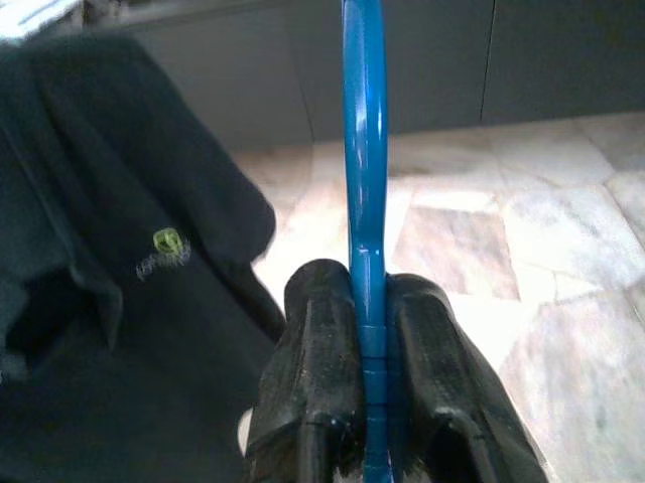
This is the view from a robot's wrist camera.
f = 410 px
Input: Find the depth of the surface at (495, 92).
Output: Its depth is about 83.0cm.
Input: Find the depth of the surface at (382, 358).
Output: Its depth is about 7.9cm.
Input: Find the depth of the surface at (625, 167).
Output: Its depth is about 101.6cm.
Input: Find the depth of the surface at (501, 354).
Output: Its depth is about 79.9cm.
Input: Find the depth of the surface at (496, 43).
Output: Its depth is about 76.2cm.
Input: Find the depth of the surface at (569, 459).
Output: Its depth is about 67.5cm.
